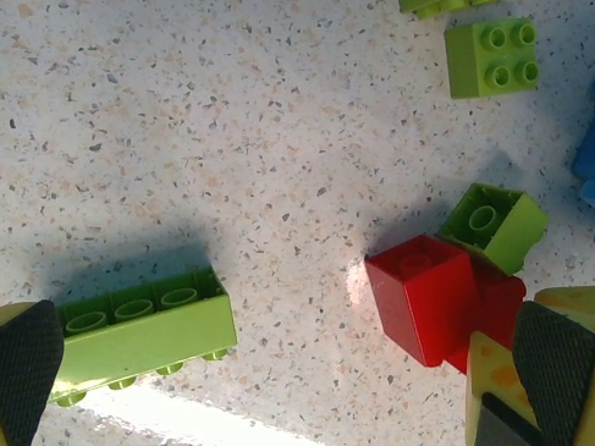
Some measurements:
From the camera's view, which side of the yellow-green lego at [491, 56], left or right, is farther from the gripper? Right.
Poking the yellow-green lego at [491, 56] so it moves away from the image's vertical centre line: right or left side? Left.
